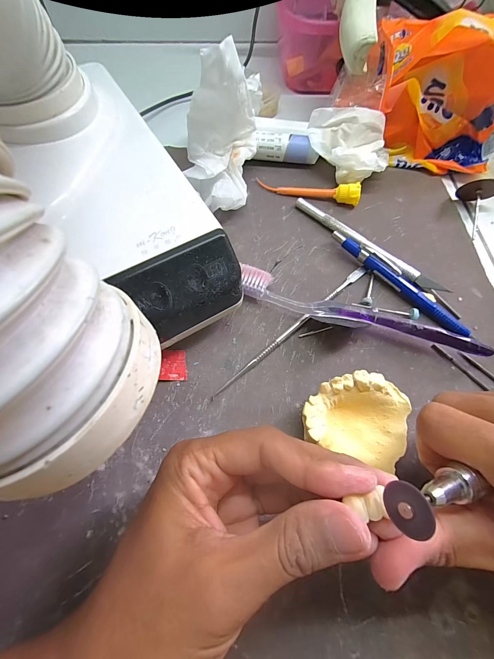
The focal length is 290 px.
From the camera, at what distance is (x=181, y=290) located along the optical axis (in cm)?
15.7

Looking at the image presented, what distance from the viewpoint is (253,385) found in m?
0.20

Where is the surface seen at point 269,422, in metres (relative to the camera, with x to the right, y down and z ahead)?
(0.014, 0.059, 0.186)

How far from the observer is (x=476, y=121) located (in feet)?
0.88

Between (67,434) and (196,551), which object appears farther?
(196,551)

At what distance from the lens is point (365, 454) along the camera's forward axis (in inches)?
6.78

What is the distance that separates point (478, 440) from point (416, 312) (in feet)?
0.38

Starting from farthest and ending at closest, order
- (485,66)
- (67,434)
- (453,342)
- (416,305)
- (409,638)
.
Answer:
1. (485,66)
2. (416,305)
3. (453,342)
4. (409,638)
5. (67,434)

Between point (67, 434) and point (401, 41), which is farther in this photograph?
point (401, 41)

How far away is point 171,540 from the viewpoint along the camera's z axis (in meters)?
0.11

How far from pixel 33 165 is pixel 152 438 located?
164 millimetres

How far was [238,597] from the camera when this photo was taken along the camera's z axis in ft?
0.31

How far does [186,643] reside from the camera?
0.09 meters

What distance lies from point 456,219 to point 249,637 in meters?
0.33

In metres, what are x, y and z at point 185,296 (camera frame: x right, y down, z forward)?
(-0.033, -0.018, 0.159)

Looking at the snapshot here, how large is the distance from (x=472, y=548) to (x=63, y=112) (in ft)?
0.92

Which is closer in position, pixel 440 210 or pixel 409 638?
pixel 409 638

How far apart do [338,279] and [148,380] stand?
7.32 inches

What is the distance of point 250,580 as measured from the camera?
97mm

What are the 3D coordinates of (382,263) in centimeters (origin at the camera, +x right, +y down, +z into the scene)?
(10.2, -5.0, 22.2)

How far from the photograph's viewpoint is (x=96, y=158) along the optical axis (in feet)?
0.56

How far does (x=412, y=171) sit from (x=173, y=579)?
0.35 m

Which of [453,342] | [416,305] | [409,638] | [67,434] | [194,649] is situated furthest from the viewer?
[416,305]
